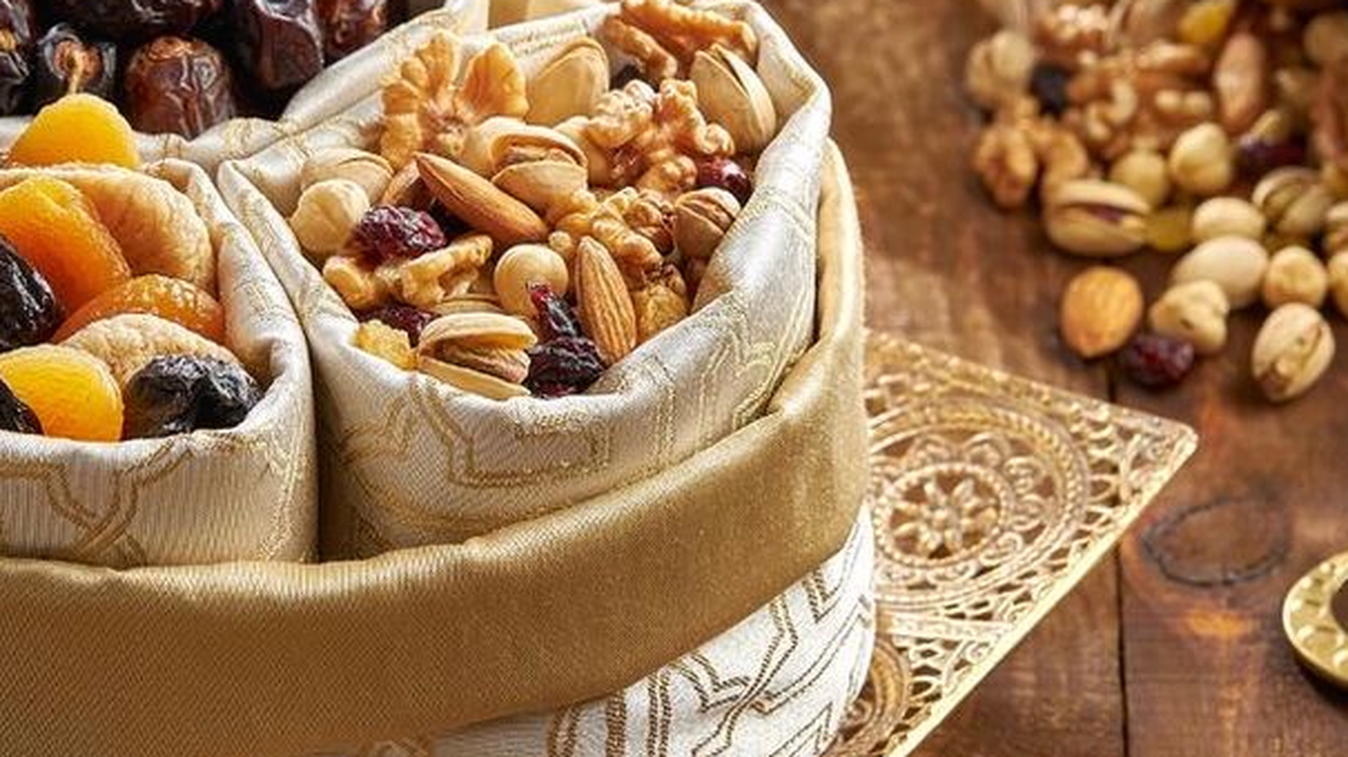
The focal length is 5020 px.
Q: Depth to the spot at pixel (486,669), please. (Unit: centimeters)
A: 88.2 cm
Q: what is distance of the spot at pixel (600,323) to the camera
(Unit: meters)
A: 0.909 m
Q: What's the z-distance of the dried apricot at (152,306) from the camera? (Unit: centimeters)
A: 90.4 cm
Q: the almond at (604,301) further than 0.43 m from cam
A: Yes
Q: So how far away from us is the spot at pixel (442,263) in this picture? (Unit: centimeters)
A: 91.4 cm
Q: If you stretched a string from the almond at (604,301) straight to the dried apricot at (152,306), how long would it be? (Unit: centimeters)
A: 8.2 cm
